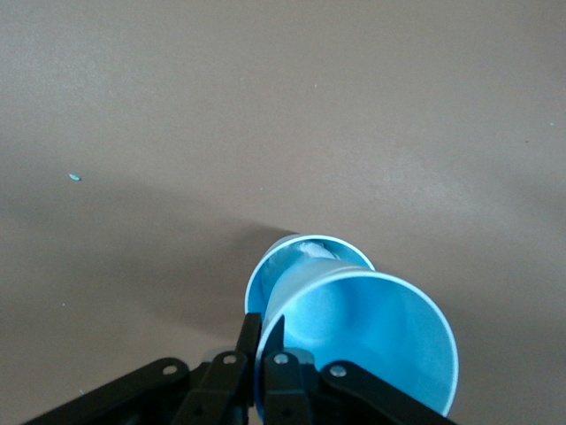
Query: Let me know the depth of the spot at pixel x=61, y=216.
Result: It's about 25.2 cm away.
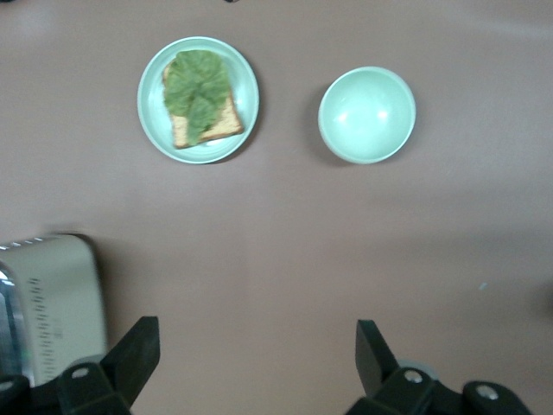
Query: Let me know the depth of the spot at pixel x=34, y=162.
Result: It's about 60.0 cm away.
